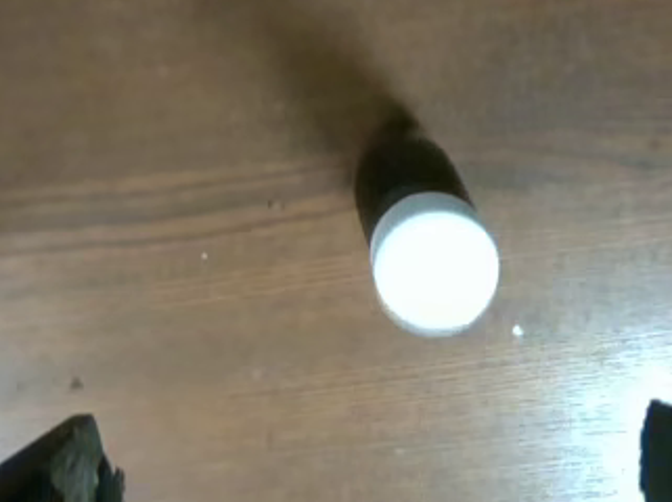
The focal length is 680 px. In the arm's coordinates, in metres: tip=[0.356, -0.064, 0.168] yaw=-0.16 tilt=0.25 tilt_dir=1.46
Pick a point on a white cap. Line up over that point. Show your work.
White cap: pixel (432, 247)
Spot straight below the gripper: (353, 210)
Offset right in the picture ≈ 0.019 m
Offset up in the picture ≈ 0.013 m (measured parallel to the ground, though from here the point appears below the landing spot)
Picture right, in the arm's axes = (cos(yaw), sin(yaw)) = (cos(-0.16), sin(-0.16)) = (0.987, -0.159)
Picture up, in the arm's axes = (-sin(yaw), cos(yaw)) = (0.159, 0.987)
Move = offset right × picture right + offset up × picture up = 0.019 × (0.987, -0.159) + 0.013 × (0.159, 0.987) = (0.021, 0.010) m
Goal = tip + move = (0.356, -0.064) + (0.021, 0.010) = (0.377, -0.054) m
Length of the move = √(0.021² + 0.010²) = 0.023 m
Lined up before the move (within 0.02 m)? 0.023 ≥ 0.02, so no
